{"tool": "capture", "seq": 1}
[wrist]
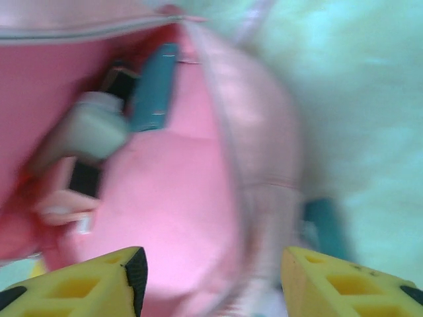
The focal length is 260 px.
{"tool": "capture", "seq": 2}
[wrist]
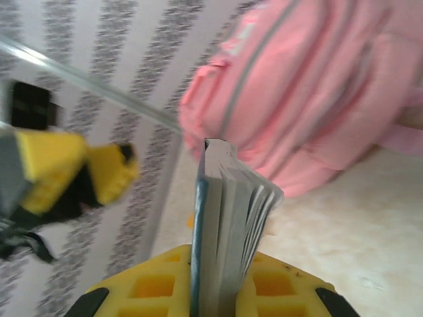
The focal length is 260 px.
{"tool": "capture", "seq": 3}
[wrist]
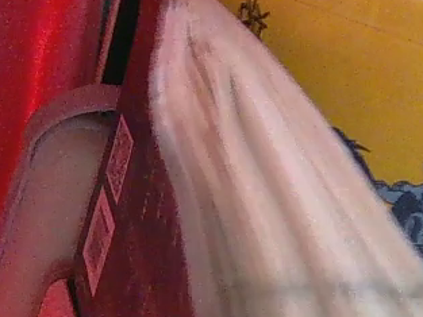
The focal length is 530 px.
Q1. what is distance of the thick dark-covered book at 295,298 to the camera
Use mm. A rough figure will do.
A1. 86 mm

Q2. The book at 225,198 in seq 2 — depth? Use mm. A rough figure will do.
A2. 54 mm

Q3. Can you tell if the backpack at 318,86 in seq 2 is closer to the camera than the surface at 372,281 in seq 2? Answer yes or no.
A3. no

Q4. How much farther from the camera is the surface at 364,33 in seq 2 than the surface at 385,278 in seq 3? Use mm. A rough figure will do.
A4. 179 mm

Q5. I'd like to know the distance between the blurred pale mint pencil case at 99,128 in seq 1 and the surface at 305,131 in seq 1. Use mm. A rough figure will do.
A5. 241 mm

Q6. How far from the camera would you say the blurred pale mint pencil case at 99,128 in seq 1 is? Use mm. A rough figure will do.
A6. 319 mm

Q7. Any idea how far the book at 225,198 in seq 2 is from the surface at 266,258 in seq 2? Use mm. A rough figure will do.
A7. 37 mm

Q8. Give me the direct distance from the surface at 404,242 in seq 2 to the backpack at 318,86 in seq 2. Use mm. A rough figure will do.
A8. 171 mm

